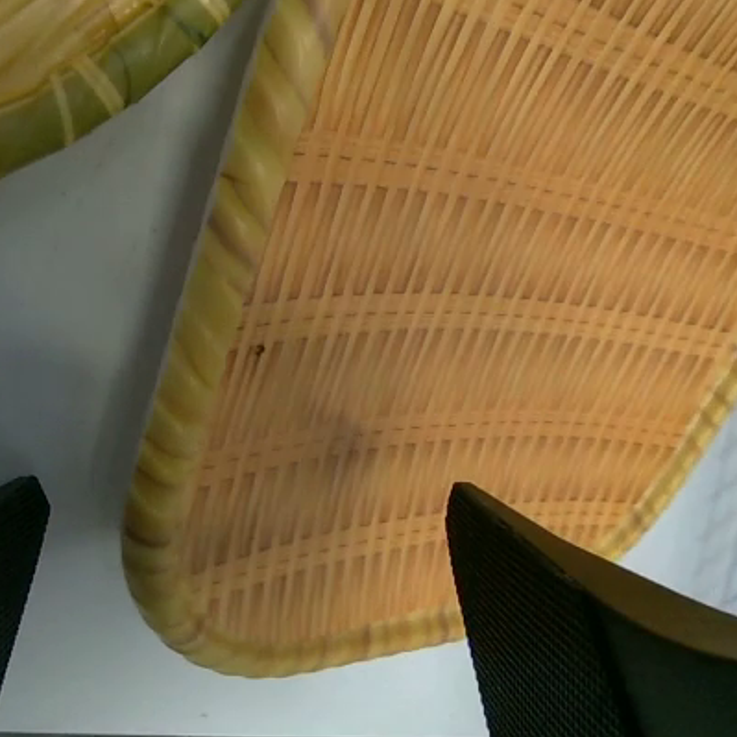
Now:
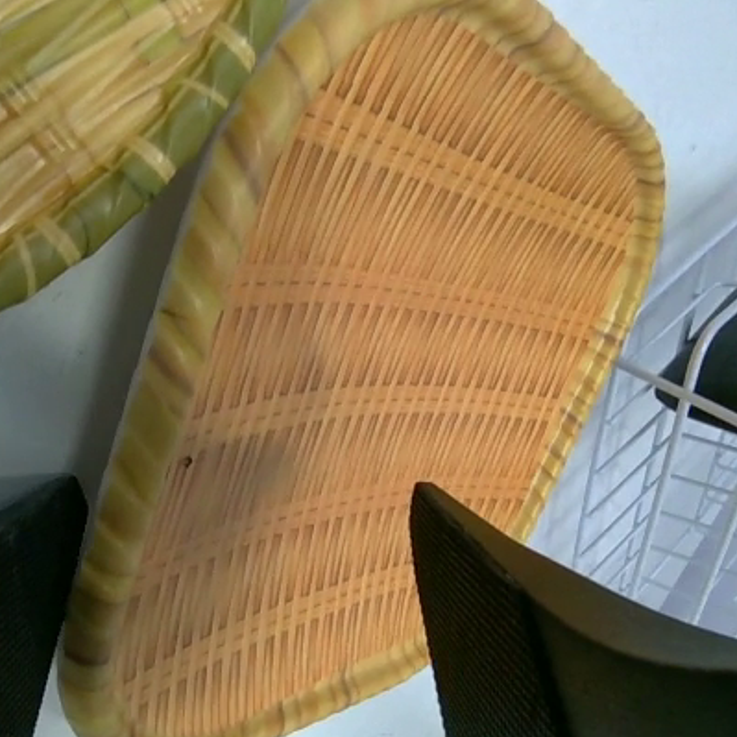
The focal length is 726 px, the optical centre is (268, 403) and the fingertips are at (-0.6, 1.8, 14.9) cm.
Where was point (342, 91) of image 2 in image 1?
out of view
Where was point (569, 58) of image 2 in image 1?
out of view
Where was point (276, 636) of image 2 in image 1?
[367, 556]
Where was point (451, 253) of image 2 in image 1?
[594, 145]
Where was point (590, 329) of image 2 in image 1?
out of view
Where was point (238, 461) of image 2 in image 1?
[323, 360]
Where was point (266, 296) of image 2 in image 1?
[353, 174]
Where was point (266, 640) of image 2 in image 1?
[356, 558]
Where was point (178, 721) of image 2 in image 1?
[252, 623]
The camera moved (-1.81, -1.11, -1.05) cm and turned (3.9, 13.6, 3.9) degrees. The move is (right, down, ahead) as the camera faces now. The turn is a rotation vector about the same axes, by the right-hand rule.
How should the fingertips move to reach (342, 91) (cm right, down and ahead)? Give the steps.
Match in image 1: out of view, so can't triangulate
Estimated depth: about 13.5 cm
Right of the camera = (x - centre x) * depth / focal length = (342 - 268) * 13.5 / 726 = 1.4 cm
Down from the camera = (y - centre y) * depth / focal length = (91 - 403) * 13.5 / 726 = -5.8 cm
Offset = (right, down, depth) - fingertips = (1.4, -5.8, 13.5) - (-0.6, 1.8, 14.9) = (2.0, -7.6, -1.4) cm
Would closing now pinch that exact spot? no
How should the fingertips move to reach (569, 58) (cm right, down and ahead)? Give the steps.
Match in image 1: out of view, so can't triangulate
Estimated depth: about 16.3 cm
Right of the camera: about 6.9 cm
Down from the camera: about -7.9 cm
Offset = (right, down, depth) - fingertips = (6.9, -7.9, 16.3) - (-0.6, 1.8, 14.9) = (7.5, -9.7, 1.4) cm
Would closing now pinch that exact spot? no
